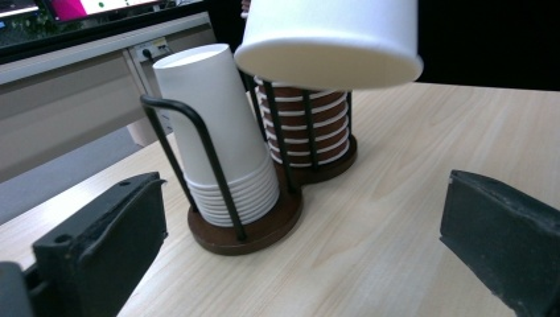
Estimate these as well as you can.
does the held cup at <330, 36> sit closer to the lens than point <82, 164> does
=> Yes
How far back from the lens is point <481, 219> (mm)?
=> About 73 millimeters from the camera.
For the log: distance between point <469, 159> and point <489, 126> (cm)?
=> Roughly 7 centimeters.
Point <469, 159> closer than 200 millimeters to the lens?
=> No
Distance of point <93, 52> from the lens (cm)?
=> That's 127 centimeters.
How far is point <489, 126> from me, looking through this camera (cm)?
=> Point <489, 126> sits about 31 centimeters away.
